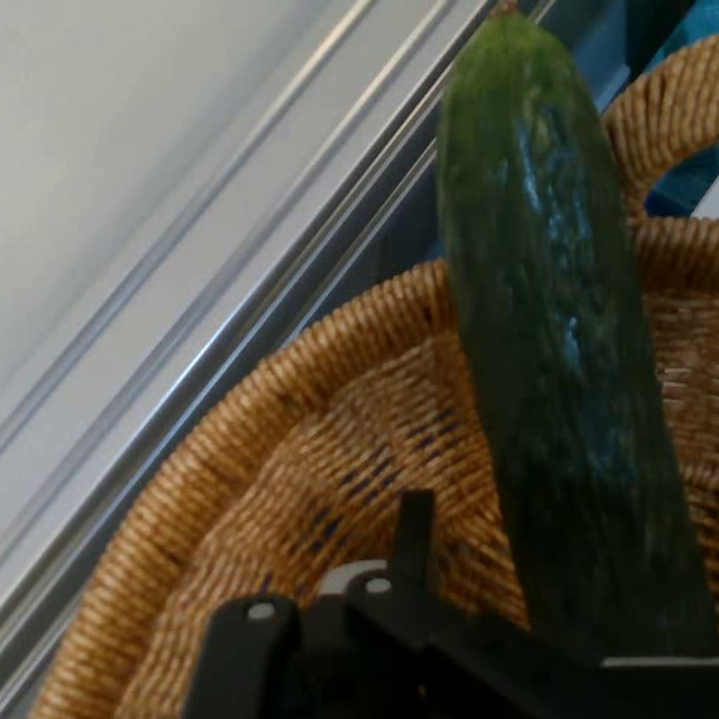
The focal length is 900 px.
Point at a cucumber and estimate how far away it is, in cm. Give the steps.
Position in the image: (545, 285)
Endpoints: (471, 365), (647, 325)
Size in the image = √((647 − 471)² + (365 − 325)²) = 180 px
True size ≈ 4.1 cm
Depth = focal length × true size ÷ size in the image = 900 × 4.1 ÷ 180 = 20.5 cm
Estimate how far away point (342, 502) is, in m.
0.256
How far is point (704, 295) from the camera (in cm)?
24.4
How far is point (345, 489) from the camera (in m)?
0.256
